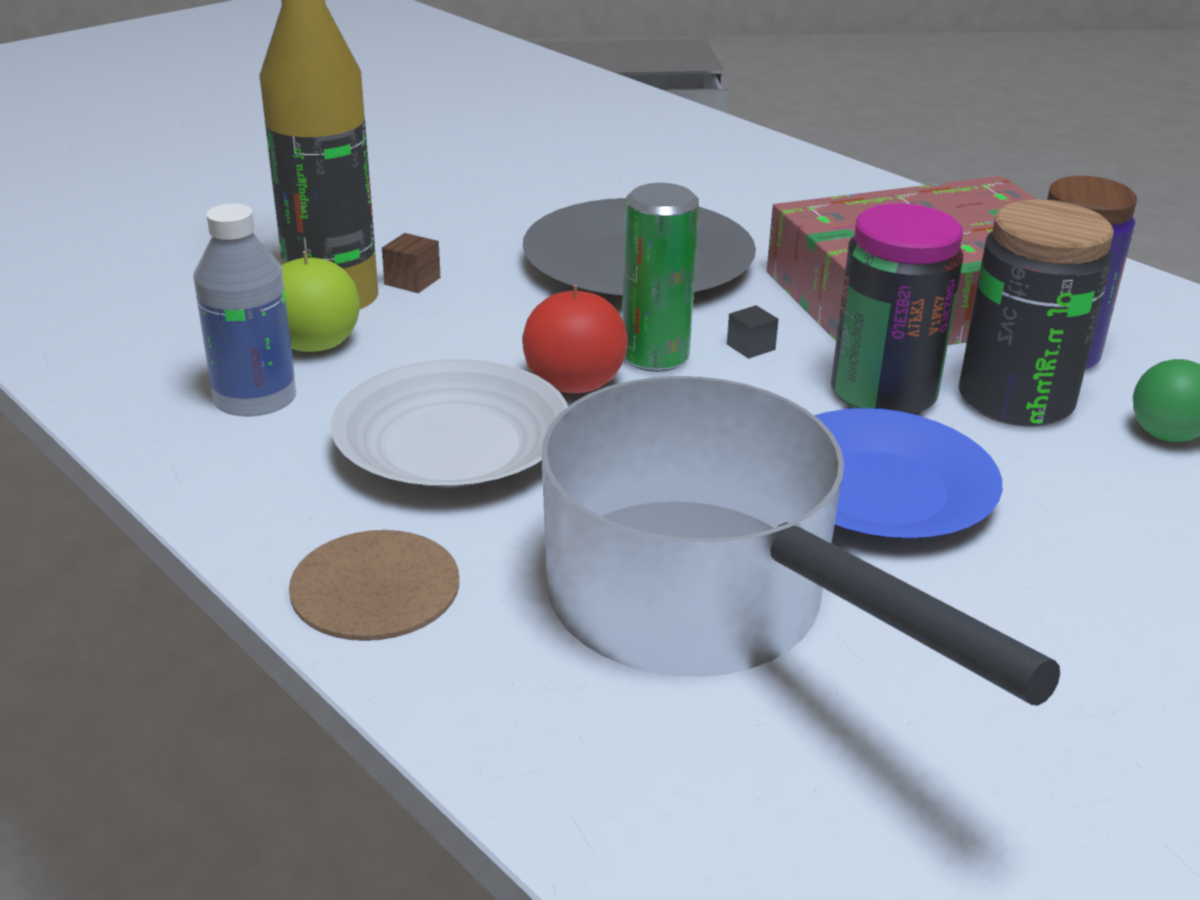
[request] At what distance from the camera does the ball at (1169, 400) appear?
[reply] I'd estimate 93.1 centimetres.
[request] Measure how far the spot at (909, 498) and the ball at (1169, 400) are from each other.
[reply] Just about 20.1 centimetres.
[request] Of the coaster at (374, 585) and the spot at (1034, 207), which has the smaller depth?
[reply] Pretty sure it's the coaster at (374, 585).
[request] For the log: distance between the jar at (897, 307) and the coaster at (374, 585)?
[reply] About 40.0 centimetres.
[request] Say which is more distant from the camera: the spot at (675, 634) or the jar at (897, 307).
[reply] The jar at (897, 307) sits farther back.
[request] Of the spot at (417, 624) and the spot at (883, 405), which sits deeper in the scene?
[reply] Probably the spot at (883, 405).
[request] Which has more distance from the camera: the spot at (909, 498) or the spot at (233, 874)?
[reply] That would be the spot at (233, 874).
